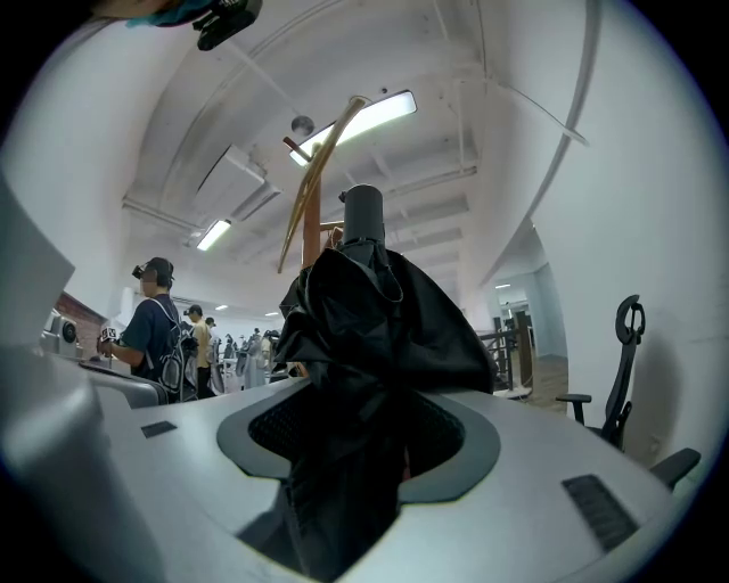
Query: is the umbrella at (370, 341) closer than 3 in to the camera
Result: nope
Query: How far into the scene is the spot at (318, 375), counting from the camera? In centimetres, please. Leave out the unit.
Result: 9.0
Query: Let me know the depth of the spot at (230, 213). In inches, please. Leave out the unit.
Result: 71.4
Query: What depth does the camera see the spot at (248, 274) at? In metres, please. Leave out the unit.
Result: 3.973
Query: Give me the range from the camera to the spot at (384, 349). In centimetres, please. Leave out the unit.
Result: 9.1
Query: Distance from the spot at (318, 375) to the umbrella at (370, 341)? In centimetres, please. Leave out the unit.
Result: 3.6
